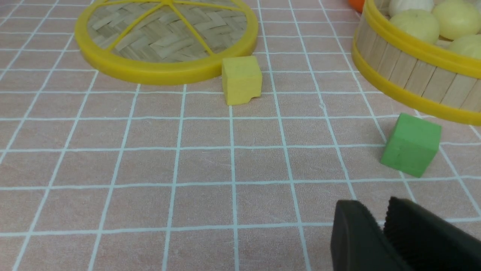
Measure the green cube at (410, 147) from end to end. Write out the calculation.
True size ≈ 5.1 cm
Edges: (402, 171), (422, 119)
Apparent size = √((422 - 402)² + (171 - 119)²) = 56 px
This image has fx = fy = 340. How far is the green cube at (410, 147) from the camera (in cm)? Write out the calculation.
Depth = focal length · true size / apparent size = 340 · 5.1 / 56 = 31.0 cm
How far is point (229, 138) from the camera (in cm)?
32.7
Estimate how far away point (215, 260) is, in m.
0.24
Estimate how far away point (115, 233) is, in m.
0.25
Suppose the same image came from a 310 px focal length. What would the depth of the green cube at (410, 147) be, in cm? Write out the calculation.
Depth = focal length · true size / apparent size = 310 · 5.1 / 56 = 28.2 cm
